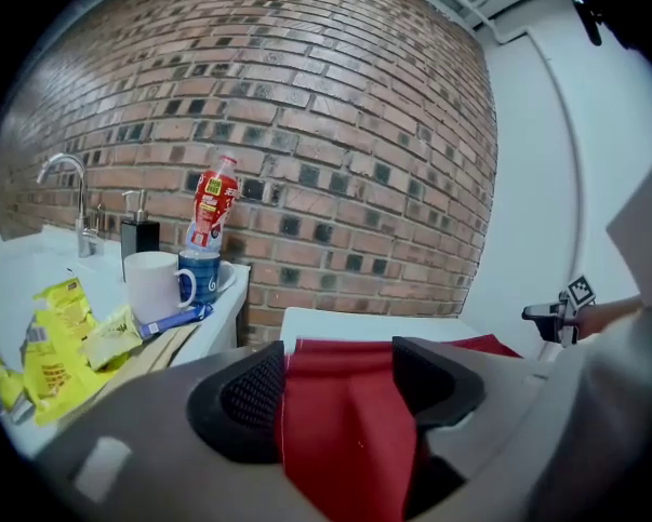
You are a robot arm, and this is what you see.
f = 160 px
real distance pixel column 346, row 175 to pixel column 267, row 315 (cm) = 40
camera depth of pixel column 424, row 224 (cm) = 44
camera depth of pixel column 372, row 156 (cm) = 36
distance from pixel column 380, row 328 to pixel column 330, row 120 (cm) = 52
